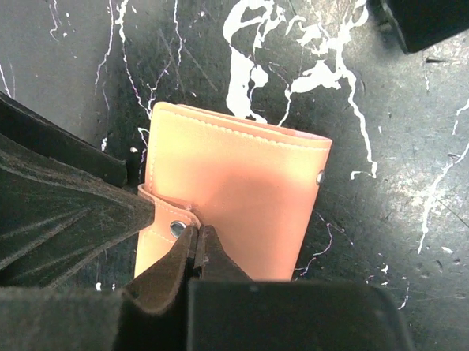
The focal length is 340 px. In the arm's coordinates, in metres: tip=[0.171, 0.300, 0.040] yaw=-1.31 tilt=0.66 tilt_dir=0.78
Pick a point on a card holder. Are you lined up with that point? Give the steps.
Card holder: at (239, 177)
Spot straight below the gripper: (218, 212)
Error right in the picture ≈ 0.016 m
Error up in the picture ≈ 0.025 m
Picture right, in the arm's axes = (cos(yaw), sin(yaw)) = (cos(-1.31), sin(-1.31)) = (0.258, -0.966)
Picture up, in the arm's axes = (-sin(yaw), cos(yaw)) = (0.966, 0.258)
Move = error right × picture right + error up × picture up = 0.016 × (0.258, -0.966) + 0.025 × (0.966, 0.258) = (0.028, -0.009) m
Goal = tip + move = (0.171, 0.300) + (0.028, -0.009) = (0.199, 0.291) m
Distance to move = √(0.028² + (-0.009)²) = 0.029 m
Lined up (within 0.02 m)? 0.029 ≥ 0.02, so no
